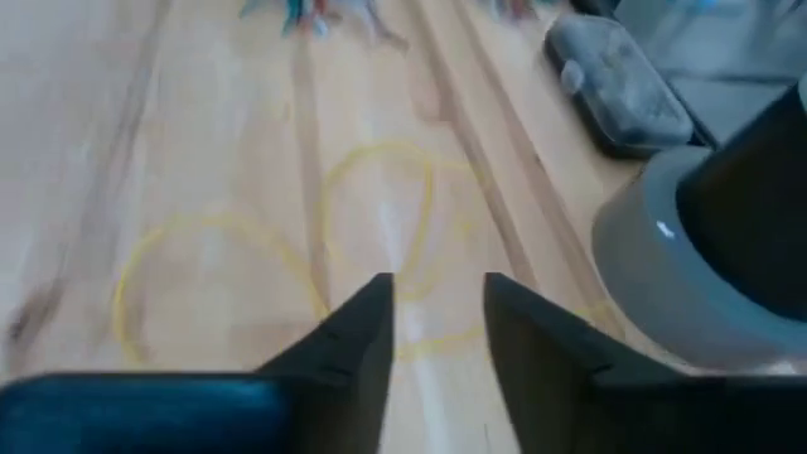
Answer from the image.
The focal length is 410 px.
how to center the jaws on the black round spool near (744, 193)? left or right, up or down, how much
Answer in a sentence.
The sideways and vertical offset from the gripper's axis to the black round spool near (744, 193) is 154 mm to the right and 1 mm up.
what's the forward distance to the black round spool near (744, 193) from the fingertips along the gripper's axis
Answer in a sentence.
Measured along the approach axis, the fingertips are short of the black round spool near (744, 193) by 92 mm.
